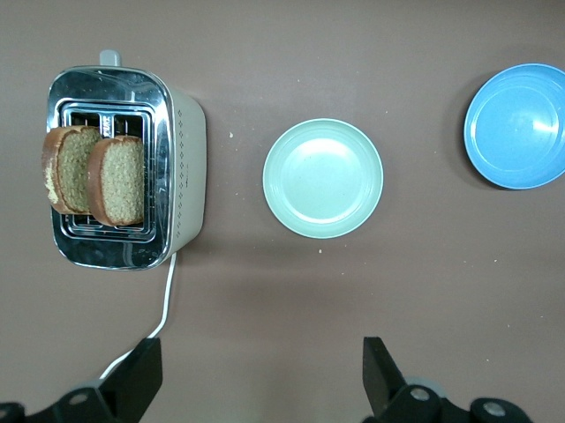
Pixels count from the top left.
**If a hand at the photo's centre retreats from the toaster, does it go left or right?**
right

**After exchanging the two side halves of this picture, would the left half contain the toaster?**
no

